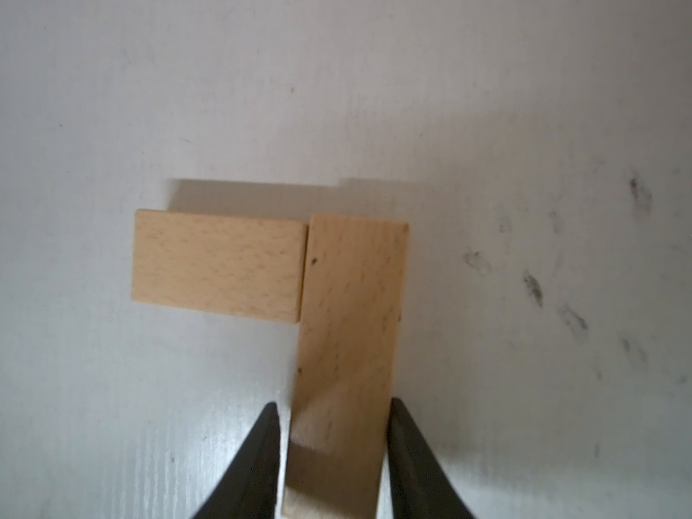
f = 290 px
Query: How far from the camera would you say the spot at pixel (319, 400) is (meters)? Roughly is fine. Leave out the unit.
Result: 0.08
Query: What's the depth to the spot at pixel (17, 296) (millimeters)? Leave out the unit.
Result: 112
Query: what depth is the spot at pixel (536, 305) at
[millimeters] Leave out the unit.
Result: 99
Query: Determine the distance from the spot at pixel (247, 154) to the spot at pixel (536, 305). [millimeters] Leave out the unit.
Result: 108
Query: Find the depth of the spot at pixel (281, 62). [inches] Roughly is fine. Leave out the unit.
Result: 4
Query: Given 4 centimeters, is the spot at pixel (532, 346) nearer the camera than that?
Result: nope
